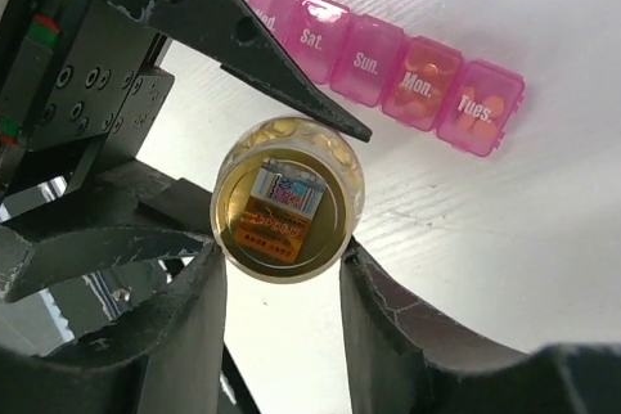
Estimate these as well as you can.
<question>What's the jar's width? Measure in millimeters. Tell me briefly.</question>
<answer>I'd put it at 40 millimeters.</answer>
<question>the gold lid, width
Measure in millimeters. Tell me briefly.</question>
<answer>Maybe 37 millimeters.</answer>
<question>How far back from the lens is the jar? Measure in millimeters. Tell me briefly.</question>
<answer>It's roughly 134 millimeters from the lens.</answer>
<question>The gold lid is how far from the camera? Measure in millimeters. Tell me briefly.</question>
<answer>Close to 136 millimeters.</answer>
